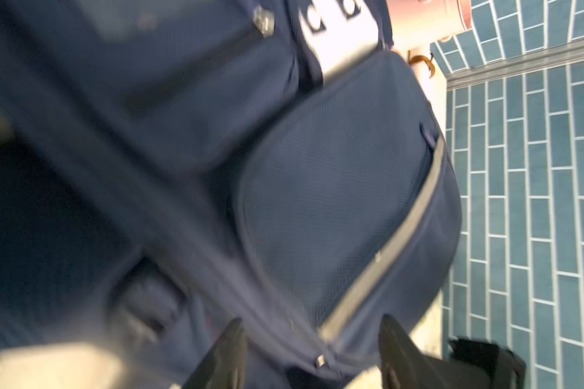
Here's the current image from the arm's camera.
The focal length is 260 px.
Which side edge of the image does the zip slider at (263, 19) manage to be nearer to than the grey strip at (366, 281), left or right?
left
Which way would a fan aimed from the zip slider at the grey strip push the air, left or right as seen by the camera?
right
Does hugging the right side of the frame give more or less clearance from the bag at (175, 49) than hugging the left side?
more
